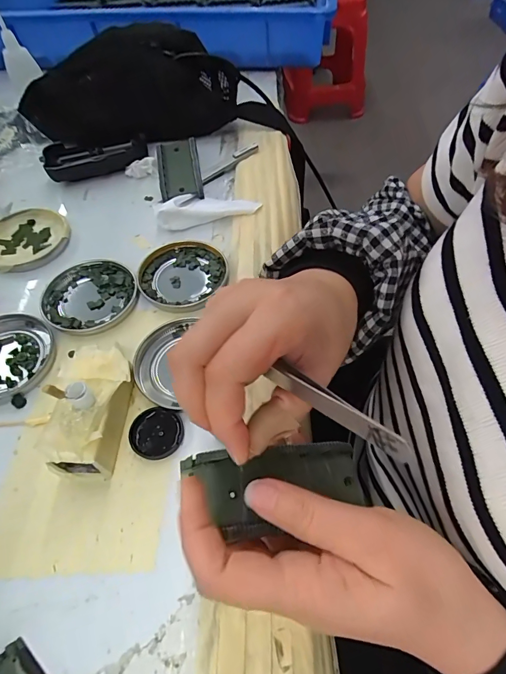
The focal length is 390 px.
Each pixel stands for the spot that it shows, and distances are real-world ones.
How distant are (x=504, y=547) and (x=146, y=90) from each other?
0.520 m

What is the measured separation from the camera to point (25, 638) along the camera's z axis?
0.681 ft

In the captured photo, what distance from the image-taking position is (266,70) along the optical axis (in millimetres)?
587

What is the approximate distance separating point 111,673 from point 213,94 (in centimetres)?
54.7

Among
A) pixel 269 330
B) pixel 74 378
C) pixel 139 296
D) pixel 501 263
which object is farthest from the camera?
pixel 139 296

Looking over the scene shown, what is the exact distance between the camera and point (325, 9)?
51.2 cm

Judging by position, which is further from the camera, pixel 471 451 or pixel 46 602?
pixel 46 602

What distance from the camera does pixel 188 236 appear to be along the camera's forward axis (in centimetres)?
39.5

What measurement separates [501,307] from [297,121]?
2.090m

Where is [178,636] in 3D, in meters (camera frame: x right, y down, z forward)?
(-0.040, 0.161, 0.205)

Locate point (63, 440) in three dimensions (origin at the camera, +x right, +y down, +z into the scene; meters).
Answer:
(-0.114, 0.062, 0.235)

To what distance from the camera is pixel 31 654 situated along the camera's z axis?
0.203m

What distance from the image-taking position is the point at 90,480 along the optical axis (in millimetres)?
254

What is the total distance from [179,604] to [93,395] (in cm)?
13.3

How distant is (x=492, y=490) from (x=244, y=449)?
0.360 ft

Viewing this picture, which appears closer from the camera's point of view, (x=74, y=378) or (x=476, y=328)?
(x=476, y=328)

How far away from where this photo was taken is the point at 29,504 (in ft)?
0.806

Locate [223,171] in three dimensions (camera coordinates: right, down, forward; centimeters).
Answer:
(-3.3, -18.7, 44.0)

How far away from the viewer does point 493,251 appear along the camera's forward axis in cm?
18.9

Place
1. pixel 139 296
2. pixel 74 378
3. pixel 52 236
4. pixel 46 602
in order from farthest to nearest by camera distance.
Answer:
pixel 52 236 → pixel 139 296 → pixel 74 378 → pixel 46 602

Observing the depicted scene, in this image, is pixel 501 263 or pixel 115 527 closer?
pixel 501 263

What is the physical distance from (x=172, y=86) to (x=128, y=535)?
457 mm

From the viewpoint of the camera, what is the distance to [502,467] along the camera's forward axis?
0.165 meters
